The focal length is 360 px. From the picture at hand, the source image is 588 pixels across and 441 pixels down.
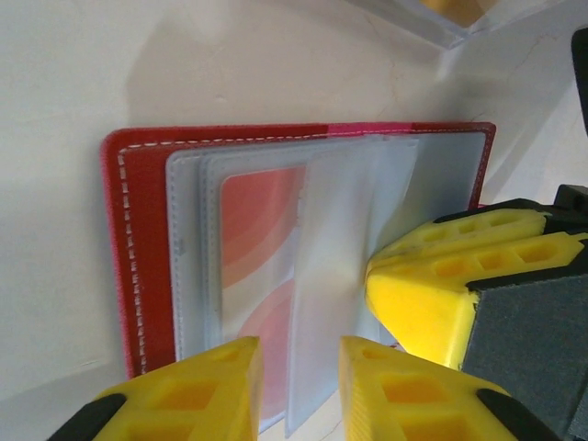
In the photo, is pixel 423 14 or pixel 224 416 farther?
pixel 423 14

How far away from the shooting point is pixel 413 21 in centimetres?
11.4

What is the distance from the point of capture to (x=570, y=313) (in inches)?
3.66

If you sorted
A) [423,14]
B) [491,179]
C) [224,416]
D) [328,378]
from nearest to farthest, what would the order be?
1. [224,416]
2. [423,14]
3. [328,378]
4. [491,179]

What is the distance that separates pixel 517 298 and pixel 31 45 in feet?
0.39

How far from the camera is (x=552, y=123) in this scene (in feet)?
0.71

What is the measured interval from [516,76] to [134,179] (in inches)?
6.99

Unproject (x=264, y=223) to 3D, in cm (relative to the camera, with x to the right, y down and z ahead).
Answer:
(-0.8, 0.1, 9.9)

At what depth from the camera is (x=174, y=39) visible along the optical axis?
0.241 feet

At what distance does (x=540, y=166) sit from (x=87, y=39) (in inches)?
10.01

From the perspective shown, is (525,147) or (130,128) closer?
(130,128)

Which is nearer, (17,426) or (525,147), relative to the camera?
(17,426)

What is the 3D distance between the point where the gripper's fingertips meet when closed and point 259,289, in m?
0.02

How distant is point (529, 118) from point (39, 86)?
21.8 cm

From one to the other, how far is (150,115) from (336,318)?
0.10 meters

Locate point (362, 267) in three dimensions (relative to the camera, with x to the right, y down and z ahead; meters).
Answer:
(0.025, 0.018, 0.135)

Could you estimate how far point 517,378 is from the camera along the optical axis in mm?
102

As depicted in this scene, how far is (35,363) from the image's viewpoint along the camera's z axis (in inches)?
3.05

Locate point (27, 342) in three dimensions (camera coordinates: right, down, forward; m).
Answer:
(-0.056, 0.026, 0.075)

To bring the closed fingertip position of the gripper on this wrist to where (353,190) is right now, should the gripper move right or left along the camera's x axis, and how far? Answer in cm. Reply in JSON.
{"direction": "right", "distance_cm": 1.8}

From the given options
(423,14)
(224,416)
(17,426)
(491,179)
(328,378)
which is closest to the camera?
(224,416)

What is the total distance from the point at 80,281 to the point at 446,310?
9.3cm

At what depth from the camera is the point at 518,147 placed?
7.77 inches

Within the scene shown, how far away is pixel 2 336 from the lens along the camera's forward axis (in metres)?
0.07

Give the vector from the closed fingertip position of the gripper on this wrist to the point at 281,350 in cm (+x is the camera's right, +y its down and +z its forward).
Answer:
(-0.6, 0.9, 2.8)

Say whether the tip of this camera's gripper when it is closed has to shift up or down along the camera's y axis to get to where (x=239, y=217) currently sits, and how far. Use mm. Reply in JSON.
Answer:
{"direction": "up", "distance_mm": 36}

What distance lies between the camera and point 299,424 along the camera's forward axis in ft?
0.49
